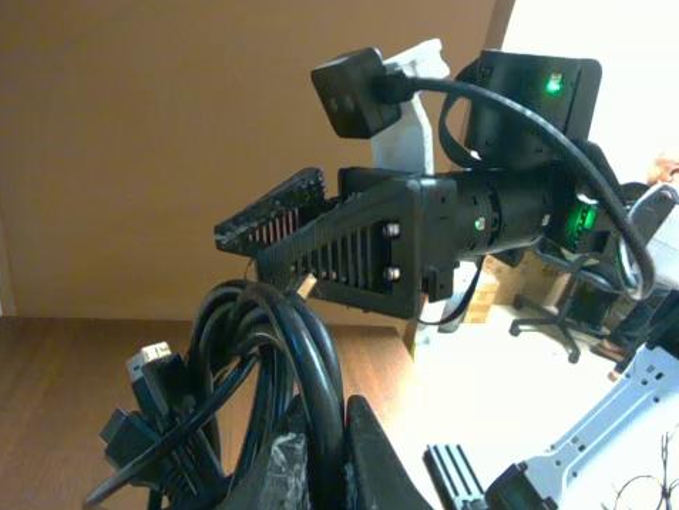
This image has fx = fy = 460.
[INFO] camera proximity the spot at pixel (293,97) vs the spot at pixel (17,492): The spot at pixel (17,492).
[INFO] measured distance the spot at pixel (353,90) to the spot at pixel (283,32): 59.6 cm.
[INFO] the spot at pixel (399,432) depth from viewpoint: 76.7 cm.
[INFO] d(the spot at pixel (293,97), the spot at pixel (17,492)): 69.9 cm.
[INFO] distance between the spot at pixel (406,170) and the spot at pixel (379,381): 68.5 cm.
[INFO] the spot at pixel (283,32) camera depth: 75.4 cm.
